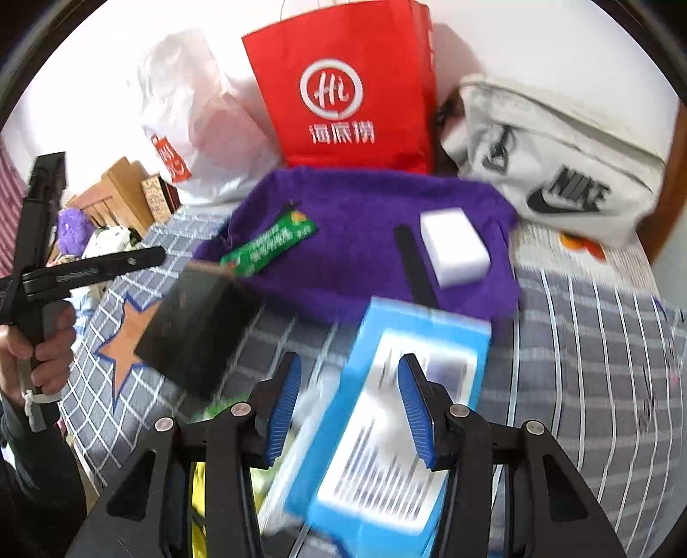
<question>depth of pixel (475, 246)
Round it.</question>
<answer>about 0.23 m</answer>
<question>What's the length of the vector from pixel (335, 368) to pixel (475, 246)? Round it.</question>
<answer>about 0.17 m</answer>
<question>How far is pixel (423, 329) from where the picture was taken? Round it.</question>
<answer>about 0.16 m</answer>
